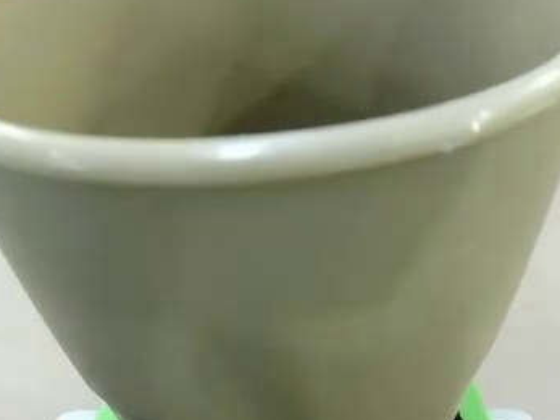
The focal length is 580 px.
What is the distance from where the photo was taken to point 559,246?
0.989ft

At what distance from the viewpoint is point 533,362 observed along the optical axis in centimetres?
24.8

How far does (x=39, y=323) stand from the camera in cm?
29.6

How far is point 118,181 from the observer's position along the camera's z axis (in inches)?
1.86

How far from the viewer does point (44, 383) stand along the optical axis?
26.7cm

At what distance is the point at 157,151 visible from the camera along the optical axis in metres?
0.048

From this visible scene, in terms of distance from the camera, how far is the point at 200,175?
47 mm

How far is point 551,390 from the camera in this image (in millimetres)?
236
